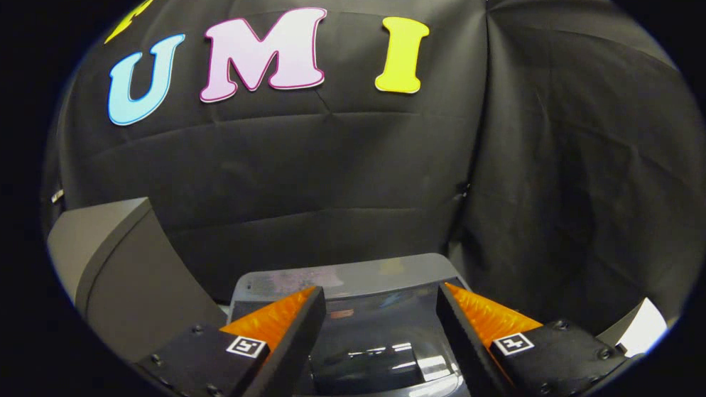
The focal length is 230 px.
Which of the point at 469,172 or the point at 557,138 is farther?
the point at 469,172

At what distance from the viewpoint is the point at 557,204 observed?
1.535 ft

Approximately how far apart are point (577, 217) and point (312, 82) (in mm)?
837

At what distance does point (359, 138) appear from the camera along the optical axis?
0.63 meters

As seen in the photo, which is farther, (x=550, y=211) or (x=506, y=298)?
(x=506, y=298)

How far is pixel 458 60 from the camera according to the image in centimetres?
54.2

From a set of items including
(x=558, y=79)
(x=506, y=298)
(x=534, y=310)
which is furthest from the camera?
(x=506, y=298)

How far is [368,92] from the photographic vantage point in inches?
22.43

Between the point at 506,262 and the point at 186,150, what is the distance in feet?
3.67

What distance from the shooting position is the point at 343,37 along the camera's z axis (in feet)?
1.58

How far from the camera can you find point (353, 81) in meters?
0.55

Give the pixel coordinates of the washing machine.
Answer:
(376, 396)

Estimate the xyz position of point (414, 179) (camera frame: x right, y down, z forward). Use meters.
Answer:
(0.194, -0.070, 0.718)

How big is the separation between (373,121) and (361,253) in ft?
1.70

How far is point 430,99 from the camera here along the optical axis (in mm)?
600

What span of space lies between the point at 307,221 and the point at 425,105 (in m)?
0.55

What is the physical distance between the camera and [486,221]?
0.73 m

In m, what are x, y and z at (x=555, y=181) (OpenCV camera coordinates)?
(0.563, -0.057, 0.468)

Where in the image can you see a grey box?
(121, 275)

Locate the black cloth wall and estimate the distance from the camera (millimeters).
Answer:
[347, 168], 666 millimeters
